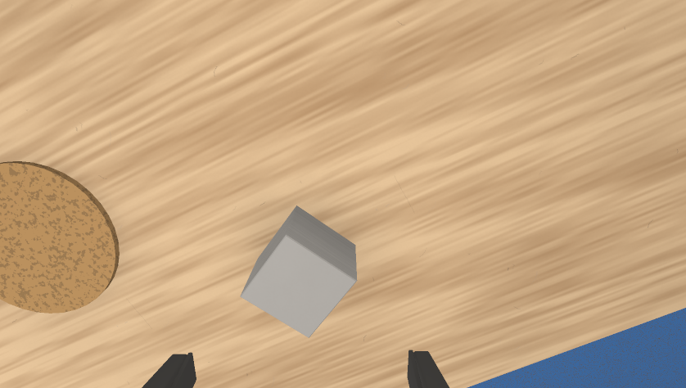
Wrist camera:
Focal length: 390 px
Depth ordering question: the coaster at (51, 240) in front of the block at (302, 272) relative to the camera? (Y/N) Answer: N
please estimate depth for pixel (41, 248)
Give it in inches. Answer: 8.6 inches
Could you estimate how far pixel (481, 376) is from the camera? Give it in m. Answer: 0.246 meters
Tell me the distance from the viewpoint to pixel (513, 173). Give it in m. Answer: 0.206 meters
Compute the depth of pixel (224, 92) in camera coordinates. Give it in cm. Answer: 19.5 centimeters
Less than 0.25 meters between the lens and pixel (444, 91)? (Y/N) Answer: Y
